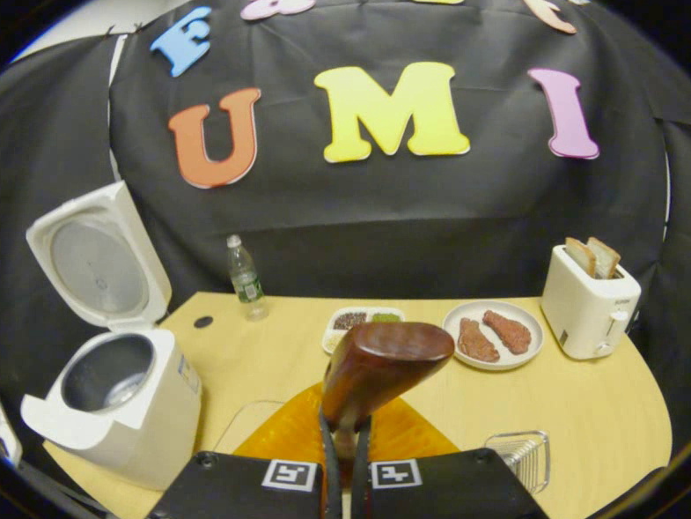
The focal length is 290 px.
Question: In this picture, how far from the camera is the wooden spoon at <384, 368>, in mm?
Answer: 70

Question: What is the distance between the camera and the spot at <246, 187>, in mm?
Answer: 713

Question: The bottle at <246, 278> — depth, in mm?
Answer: 600

